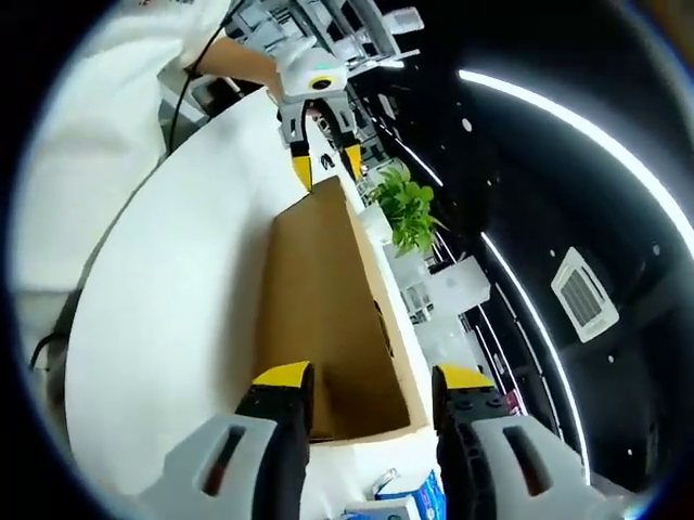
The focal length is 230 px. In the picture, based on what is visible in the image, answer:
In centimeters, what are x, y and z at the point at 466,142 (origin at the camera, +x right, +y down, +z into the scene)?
(158.3, -191.6, 298.1)

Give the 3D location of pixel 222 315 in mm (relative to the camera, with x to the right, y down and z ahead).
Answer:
(-114, 41, 153)

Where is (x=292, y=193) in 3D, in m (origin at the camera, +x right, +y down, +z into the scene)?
(-0.147, -0.141, 0.424)

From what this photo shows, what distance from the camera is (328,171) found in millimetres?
912

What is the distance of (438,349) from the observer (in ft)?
3.690

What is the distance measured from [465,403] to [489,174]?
3634 mm

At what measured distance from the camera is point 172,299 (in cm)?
11.2

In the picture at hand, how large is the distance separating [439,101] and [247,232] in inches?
157.06

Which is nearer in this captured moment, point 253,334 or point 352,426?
point 352,426

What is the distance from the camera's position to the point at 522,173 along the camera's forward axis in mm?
2187

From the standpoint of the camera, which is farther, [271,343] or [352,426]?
[271,343]

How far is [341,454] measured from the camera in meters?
0.180

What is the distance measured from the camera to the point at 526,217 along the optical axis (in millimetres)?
2493

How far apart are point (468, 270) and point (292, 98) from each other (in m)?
5.534

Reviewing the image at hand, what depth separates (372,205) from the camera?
87.9cm

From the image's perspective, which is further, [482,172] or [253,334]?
[482,172]

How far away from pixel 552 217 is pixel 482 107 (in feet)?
5.410

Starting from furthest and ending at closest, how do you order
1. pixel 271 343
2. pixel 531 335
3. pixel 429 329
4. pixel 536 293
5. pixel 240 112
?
1. pixel 531 335
2. pixel 536 293
3. pixel 429 329
4. pixel 240 112
5. pixel 271 343

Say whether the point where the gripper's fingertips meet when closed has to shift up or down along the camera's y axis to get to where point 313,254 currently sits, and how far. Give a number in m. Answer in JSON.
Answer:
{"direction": "up", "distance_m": 0.064}

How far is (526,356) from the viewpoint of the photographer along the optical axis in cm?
371.0

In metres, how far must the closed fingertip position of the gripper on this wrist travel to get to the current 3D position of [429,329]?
1.163

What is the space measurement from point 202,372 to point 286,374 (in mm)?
77

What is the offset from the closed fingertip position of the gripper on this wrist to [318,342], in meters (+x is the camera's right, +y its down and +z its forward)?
(-0.043, -0.003, 0.017)

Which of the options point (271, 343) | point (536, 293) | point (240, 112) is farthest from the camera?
point (536, 293)

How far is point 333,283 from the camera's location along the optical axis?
17.0 cm

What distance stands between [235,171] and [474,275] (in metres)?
5.572

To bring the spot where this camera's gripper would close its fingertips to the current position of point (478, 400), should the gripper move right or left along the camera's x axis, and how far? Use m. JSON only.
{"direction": "right", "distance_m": 0.031}
